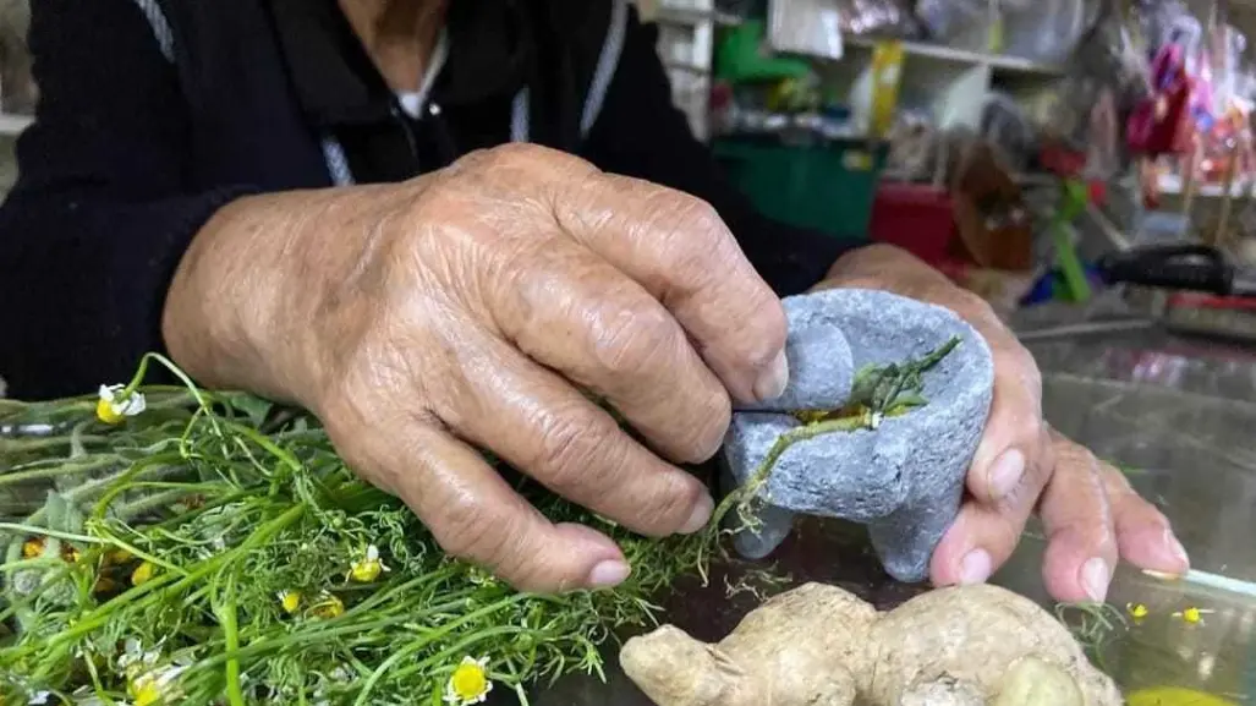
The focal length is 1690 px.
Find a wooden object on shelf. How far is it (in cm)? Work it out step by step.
Position in the image: (991, 211)
Edges: (970, 143), (1012, 271)
Size in the image = sqrt((1012 - 970)**2 + (271 - 143)**2) = 135 px
True size ~ 21.4 cm
Distance from the camera = focal length * true size / size in the image = 1690 * 21.4 / 135 = 267.9 cm
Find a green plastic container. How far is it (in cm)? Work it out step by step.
Position in the image: (807, 182)
Edges: (716, 156), (875, 197)
Size in the image = sqrt((875 - 716)**2 + (197 - 156)**2) = 164 px
True size ~ 23.5 cm
Distance from the camera = focal length * true size / size in the image = 1690 * 23.5 / 164 = 242.2 cm
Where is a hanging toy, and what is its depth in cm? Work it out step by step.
Position in the image: (1164, 108)
Edges: (1153, 158), (1177, 44)
Size in the image = sqrt((1177 - 1153)**2 + (158 - 44)**2) = 116 px
True size ~ 19.5 cm
Distance from the camera = focal length * true size / size in the image = 1690 * 19.5 / 116 = 284.1 cm
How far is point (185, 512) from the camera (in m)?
1.25
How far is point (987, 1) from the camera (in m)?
2.76
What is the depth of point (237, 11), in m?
1.52
